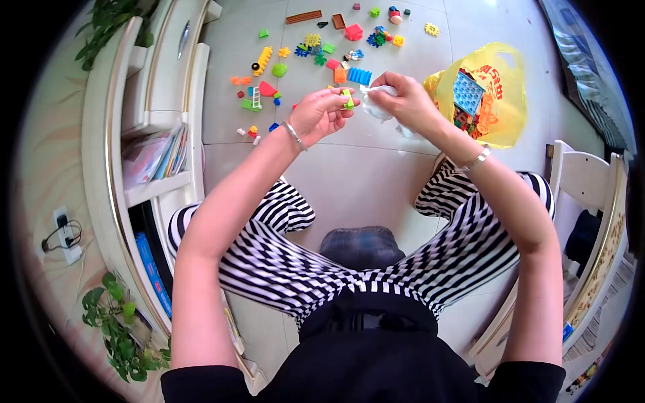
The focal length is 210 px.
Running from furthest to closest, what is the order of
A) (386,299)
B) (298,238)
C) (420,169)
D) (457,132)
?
(298,238), (420,169), (386,299), (457,132)

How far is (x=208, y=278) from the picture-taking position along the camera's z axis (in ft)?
0.683

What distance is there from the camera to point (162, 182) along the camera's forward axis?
0.472m

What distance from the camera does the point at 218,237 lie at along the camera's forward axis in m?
0.232

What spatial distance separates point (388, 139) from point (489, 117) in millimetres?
355

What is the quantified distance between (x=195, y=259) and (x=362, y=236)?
0.502m

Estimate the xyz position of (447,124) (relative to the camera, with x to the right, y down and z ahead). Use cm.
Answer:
(15.1, -10.5, 21.7)

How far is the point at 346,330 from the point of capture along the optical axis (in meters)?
0.297

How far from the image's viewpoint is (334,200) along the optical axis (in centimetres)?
68.5

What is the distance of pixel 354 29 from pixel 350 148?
0.410 metres

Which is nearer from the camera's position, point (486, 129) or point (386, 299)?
point (386, 299)

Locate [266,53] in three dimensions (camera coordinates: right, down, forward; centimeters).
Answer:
(-20.3, -50.3, 51.6)

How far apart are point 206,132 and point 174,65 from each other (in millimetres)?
318

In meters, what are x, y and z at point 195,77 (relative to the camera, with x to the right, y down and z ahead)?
(-0.465, -0.451, 0.502)

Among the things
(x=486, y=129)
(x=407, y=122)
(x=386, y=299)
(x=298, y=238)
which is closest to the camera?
(x=407, y=122)

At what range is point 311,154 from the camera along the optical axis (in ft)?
2.131

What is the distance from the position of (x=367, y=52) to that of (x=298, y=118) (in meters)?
0.478

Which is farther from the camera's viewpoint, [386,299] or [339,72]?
[339,72]

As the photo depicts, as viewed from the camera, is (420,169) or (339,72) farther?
(420,169)

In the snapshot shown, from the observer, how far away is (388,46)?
509 mm

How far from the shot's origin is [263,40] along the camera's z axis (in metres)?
0.531

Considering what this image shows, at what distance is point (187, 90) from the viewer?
500 millimetres

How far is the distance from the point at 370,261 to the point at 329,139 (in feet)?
1.277
